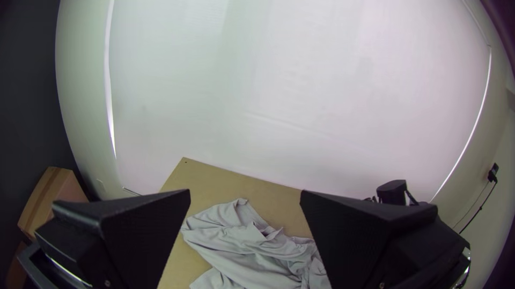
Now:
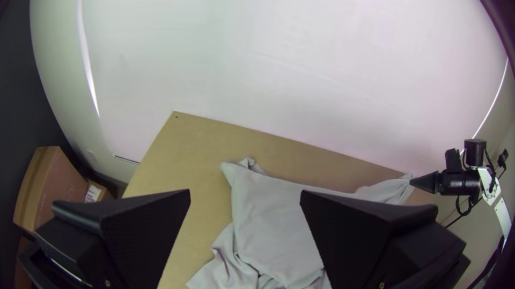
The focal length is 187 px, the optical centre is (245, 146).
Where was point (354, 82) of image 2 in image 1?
[328, 136]
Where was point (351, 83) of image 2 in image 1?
[325, 136]
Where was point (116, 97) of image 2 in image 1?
[134, 139]
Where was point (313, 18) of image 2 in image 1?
[293, 87]
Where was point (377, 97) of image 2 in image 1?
[349, 146]
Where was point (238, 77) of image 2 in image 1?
[236, 135]
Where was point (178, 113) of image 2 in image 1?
[187, 159]
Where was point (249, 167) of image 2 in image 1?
[239, 205]
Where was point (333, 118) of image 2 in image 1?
[313, 166]
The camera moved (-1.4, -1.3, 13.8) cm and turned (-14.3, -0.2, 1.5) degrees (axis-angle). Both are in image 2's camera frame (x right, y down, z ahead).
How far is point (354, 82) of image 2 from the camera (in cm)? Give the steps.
Same point in image 1: (328, 136)
Lens distortion: too large to triangulate
Depth by eye ≈ 42.0 cm
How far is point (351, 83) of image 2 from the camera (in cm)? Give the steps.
Same point in image 1: (325, 136)
Lens distortion: too large to triangulate
Depth by eye ≈ 42.3 cm
